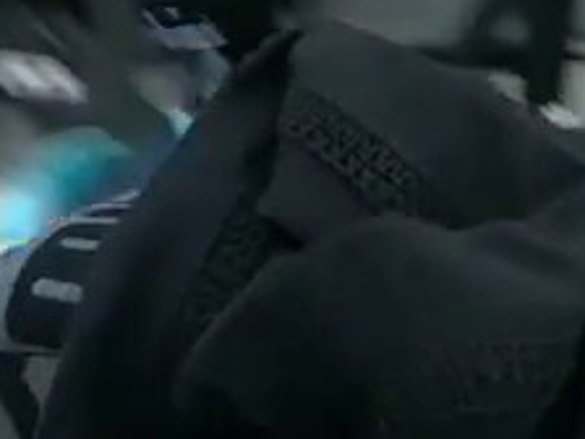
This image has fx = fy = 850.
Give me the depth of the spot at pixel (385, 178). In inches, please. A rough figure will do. 4
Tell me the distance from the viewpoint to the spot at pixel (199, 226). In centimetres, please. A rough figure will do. 12
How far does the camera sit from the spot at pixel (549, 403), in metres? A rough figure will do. 0.09
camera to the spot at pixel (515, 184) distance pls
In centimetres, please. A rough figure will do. 11
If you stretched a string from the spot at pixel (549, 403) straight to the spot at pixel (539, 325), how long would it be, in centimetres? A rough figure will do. 1
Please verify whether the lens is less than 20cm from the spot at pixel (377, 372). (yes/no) yes
